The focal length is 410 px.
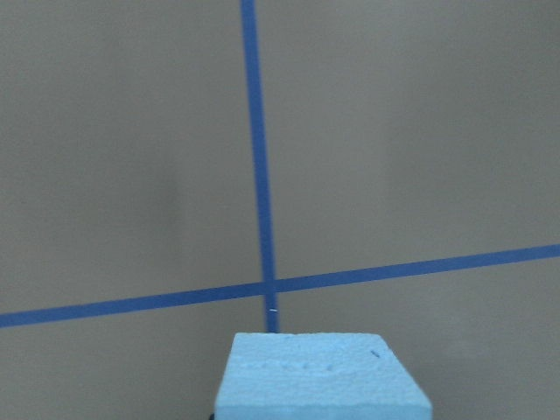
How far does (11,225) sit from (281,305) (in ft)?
0.630

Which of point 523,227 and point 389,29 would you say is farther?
point 523,227

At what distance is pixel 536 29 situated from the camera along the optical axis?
0.291m

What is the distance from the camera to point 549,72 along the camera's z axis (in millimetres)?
296

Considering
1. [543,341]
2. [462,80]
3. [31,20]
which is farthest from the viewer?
[543,341]

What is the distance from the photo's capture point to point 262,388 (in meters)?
0.107

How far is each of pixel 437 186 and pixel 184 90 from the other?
0.192 metres

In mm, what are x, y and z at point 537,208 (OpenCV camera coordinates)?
(195, -2, 306)

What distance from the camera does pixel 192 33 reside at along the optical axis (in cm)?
26.9

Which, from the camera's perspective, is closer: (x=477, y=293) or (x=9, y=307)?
(x=9, y=307)

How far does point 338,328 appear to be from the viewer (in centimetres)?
30.3

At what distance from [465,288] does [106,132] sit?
282mm

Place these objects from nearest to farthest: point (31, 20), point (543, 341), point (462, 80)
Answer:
1. point (31, 20)
2. point (462, 80)
3. point (543, 341)

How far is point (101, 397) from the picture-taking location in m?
0.291

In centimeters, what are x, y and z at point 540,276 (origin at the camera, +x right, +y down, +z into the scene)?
(20.1, 5.0, 31.3)

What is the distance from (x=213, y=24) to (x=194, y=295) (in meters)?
0.186

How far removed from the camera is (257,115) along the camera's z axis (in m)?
0.280

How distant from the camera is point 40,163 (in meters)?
0.270

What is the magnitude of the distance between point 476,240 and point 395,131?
0.103m

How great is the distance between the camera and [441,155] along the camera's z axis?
0.295 meters

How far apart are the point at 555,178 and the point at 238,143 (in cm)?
23.9

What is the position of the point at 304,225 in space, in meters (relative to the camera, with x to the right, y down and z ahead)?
(0.017, 0.010, 0.291)
